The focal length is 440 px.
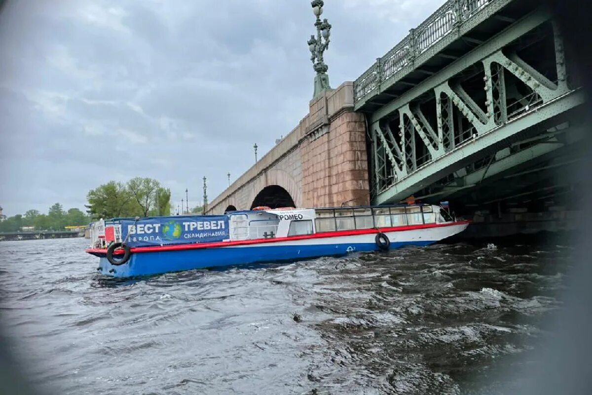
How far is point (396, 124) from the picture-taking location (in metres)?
20.4

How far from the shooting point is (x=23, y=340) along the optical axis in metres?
5.67

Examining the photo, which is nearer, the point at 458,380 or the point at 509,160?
the point at 458,380

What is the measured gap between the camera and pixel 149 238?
15680 millimetres

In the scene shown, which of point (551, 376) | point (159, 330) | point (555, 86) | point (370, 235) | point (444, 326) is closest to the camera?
point (551, 376)

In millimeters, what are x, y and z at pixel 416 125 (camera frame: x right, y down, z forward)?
(4453, -2661, 16297)

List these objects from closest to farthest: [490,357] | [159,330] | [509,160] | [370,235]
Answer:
[490,357], [159,330], [509,160], [370,235]

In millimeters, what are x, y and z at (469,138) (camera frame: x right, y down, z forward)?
(5464, -1842, 13852)

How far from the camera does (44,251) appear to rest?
44.2m

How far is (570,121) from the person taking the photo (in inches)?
450

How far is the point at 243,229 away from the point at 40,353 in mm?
11434

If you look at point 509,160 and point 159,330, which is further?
point 509,160

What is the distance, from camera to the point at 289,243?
56.1 feet

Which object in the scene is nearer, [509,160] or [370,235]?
[509,160]

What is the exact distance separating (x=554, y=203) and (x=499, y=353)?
1984cm

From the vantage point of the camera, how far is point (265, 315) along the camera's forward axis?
7.66m

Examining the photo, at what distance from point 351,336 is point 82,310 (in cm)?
678

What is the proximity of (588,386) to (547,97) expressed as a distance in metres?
10.2

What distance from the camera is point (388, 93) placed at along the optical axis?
1742 centimetres

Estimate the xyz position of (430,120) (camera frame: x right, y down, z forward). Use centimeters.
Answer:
(593, -339, 1941)

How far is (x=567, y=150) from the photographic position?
562 inches

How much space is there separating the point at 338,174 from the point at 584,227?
16627 mm

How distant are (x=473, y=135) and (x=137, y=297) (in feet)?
35.5
